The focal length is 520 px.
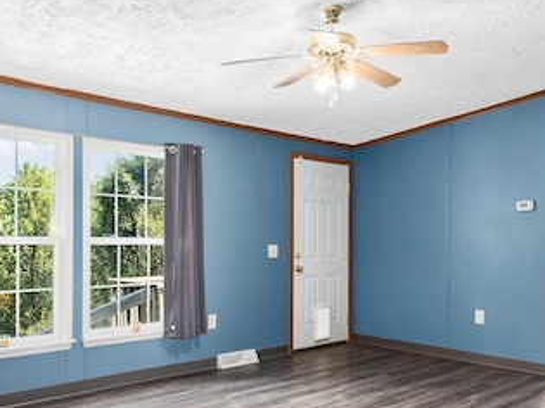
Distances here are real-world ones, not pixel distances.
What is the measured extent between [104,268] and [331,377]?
91.6 inches

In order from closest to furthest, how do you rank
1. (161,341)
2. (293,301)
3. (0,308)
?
(0,308) < (161,341) < (293,301)

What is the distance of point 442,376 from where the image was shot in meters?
4.90

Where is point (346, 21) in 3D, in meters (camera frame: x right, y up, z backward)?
(0.46, 1.11, -3.38)

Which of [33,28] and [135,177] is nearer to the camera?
[33,28]

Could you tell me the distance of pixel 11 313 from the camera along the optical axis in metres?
4.06

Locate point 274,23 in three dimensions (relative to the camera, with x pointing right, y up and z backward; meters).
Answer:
(0.01, 1.10, -3.36)

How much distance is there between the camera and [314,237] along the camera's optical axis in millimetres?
6370

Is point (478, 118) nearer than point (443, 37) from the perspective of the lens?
No

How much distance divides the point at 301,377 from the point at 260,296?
117 centimetres

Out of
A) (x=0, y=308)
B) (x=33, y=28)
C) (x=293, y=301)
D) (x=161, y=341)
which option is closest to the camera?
(x=33, y=28)

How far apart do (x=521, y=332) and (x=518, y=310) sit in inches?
8.7

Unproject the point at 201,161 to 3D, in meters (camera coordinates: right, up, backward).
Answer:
(-0.71, 0.40, -5.25)

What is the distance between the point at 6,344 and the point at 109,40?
2411mm

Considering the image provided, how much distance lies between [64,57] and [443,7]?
2.54 metres

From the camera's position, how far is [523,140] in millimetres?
5298

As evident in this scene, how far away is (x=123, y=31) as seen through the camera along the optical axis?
11.3 feet

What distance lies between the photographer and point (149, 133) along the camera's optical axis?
4.98 m

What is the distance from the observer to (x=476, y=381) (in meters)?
4.69

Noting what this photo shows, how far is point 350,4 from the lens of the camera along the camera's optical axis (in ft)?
10.3

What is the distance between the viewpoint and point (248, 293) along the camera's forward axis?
562cm

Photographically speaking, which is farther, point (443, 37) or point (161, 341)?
point (161, 341)

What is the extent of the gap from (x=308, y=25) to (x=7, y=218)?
2.71 metres
